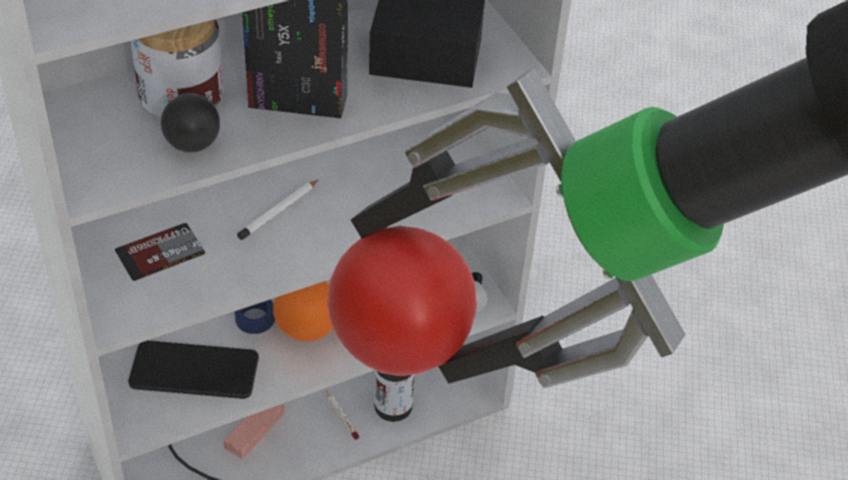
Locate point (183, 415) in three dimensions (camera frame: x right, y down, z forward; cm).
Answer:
(-27.9, 20.4, 157.7)

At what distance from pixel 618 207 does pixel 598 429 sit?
1.414 metres

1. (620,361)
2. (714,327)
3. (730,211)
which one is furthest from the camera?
(714,327)

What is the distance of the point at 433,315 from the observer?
525 mm

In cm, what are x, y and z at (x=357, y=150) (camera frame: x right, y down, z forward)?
(-7.9, -10.6, 161.3)

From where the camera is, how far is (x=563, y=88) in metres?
2.321

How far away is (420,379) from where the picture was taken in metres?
1.870

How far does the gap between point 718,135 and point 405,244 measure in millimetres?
140

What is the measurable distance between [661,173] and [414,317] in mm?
118

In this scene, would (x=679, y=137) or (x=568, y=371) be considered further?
(x=568, y=371)

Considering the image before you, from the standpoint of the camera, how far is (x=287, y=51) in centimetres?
130.6

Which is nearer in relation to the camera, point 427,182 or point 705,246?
point 705,246

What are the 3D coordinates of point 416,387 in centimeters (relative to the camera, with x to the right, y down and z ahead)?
(-1.0, 20.2, 186.0)

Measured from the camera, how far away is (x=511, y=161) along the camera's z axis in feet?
1.620

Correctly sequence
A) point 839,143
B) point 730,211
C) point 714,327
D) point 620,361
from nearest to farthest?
point 839,143 < point 730,211 < point 620,361 < point 714,327

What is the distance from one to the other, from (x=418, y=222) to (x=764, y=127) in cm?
110.9

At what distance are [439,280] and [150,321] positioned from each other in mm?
944

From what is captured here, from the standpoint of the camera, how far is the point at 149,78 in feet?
4.302

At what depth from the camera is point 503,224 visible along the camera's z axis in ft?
5.435

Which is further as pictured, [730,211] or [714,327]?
[714,327]

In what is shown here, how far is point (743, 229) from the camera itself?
6.922ft

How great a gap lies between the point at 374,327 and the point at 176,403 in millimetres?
1106

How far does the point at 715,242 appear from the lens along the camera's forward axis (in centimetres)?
47.6
